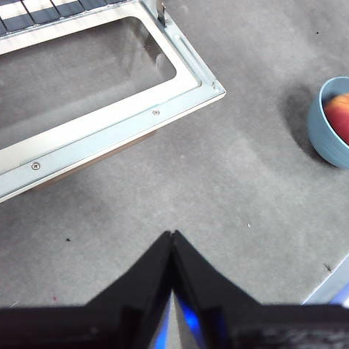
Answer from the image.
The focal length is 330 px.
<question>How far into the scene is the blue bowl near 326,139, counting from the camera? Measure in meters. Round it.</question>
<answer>Estimated at 0.37 meters.</answer>
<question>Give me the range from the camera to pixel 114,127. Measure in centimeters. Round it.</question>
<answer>Its depth is about 30 centimeters.</answer>
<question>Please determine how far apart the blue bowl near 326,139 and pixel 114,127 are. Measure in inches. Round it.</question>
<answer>About 9 inches apart.</answer>
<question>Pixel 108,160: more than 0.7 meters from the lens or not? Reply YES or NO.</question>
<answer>NO.</answer>
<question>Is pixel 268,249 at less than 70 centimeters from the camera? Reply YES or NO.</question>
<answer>YES.</answer>
